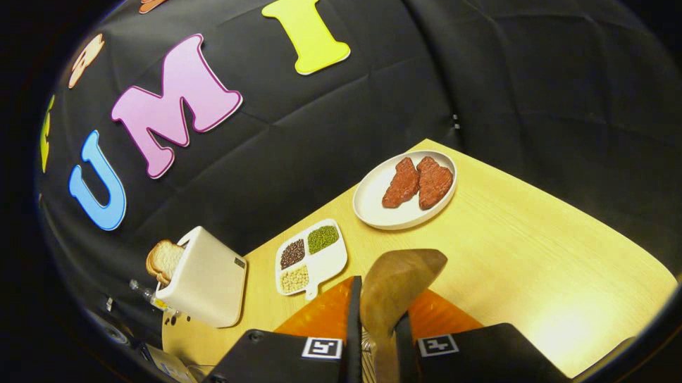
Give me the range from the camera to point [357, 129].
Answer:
The camera depth at point [357, 129] is 607 mm.
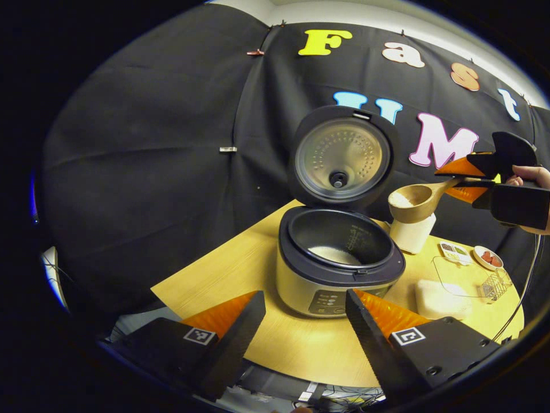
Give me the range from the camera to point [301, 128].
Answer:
The camera depth at point [301, 128] is 306 mm.
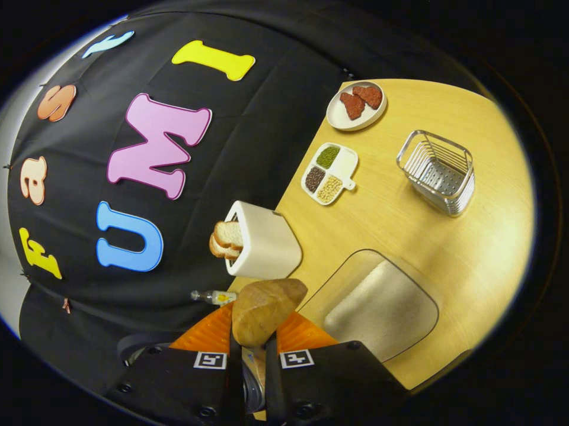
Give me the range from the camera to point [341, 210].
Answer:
The camera depth at point [341, 210] is 402 mm.
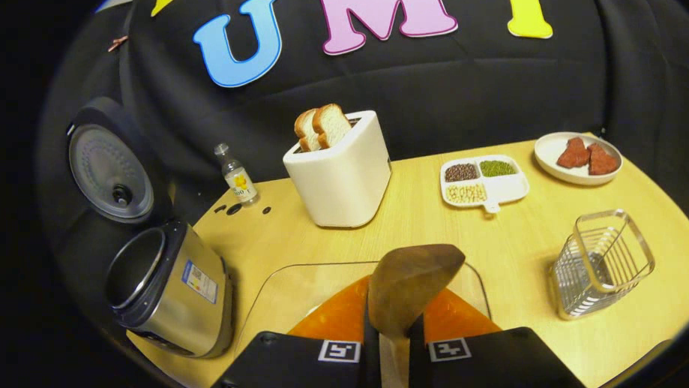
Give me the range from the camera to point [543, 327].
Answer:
The camera depth at point [543, 327] is 146 mm.
